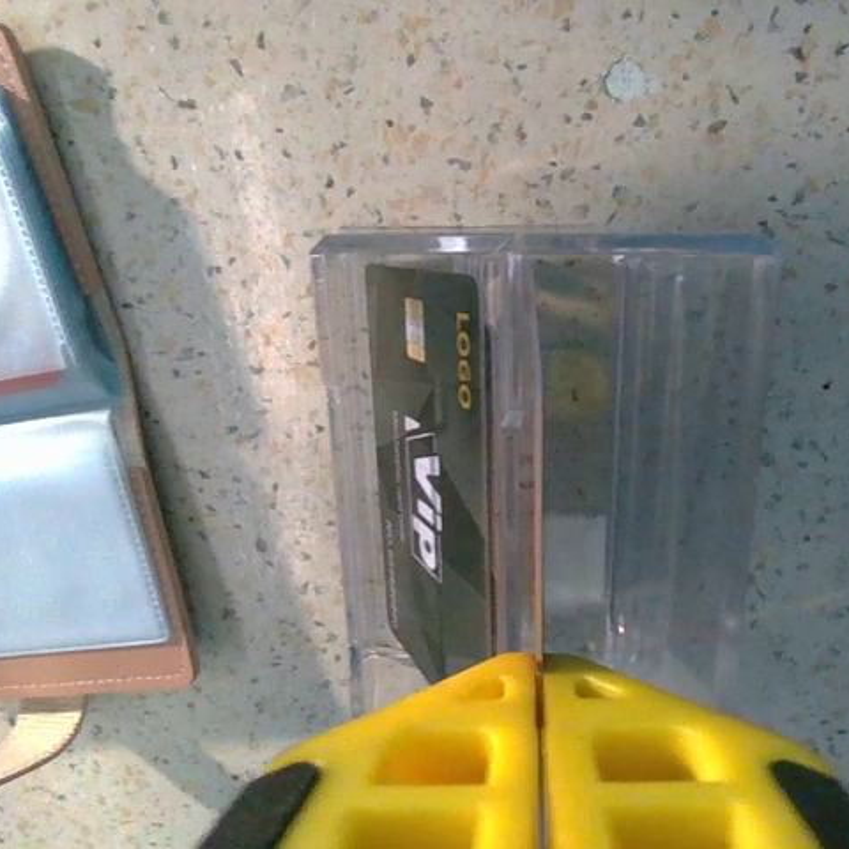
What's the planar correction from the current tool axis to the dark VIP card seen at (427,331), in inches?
0.6 in to the left; 1.7 in up
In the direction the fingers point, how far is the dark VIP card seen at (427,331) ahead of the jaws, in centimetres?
2.3 cm
